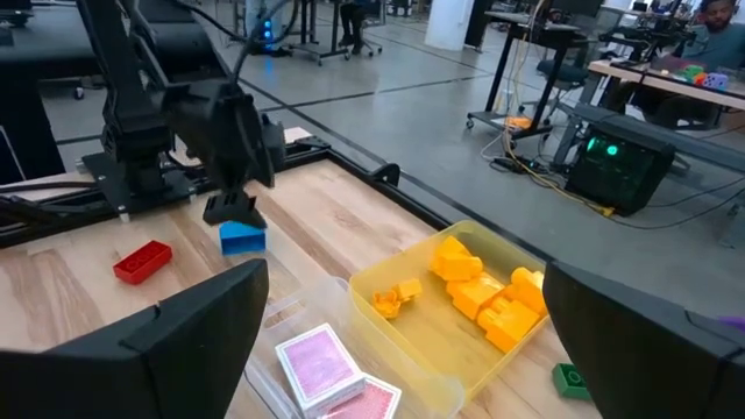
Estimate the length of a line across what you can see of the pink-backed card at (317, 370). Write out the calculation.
Actual span ≈ 6.4 cm
Opposite edges: (290, 384), (348, 355)
Span in pixels = √((348 - 290)² + (384 - 355)²) = 65 px
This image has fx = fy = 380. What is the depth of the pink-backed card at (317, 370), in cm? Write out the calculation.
Depth = focal length · actual span / span in pixels = 380 · 6.4 / 65 = 37.4 cm
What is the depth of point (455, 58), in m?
5.615
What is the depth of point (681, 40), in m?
2.679
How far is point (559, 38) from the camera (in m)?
3.071
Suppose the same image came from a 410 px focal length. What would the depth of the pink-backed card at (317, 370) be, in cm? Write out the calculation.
Depth = focal length · actual span / span in pixels = 410 · 6.4 / 65 = 40.4 cm
